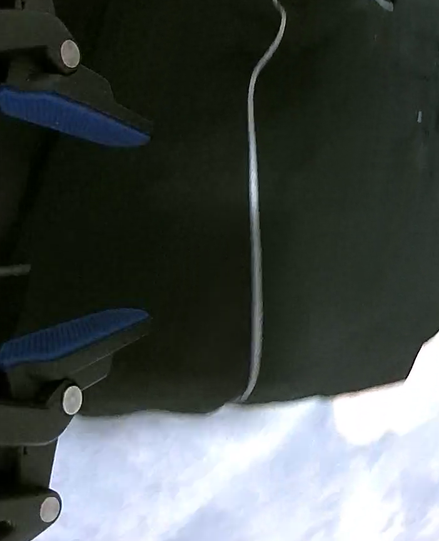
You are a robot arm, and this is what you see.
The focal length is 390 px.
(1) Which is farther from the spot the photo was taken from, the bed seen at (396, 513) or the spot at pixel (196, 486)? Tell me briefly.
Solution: the bed seen at (396, 513)
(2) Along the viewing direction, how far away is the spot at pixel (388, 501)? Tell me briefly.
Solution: It's roughly 28.8 centimetres from the lens.
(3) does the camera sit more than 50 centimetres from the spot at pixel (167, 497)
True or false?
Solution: false
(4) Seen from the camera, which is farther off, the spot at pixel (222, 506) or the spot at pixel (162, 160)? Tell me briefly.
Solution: Farther: the spot at pixel (222, 506)
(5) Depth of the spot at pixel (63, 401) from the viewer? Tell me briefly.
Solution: Maybe 7.4 centimetres.
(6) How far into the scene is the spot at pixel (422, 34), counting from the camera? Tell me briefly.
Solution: I'd estimate 27.0 centimetres.
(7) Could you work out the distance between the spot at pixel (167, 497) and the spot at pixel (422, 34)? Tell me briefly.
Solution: The distance is about 44.0 centimetres.
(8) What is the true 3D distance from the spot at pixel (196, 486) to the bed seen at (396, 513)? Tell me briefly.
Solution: It's about 20.8 centimetres.
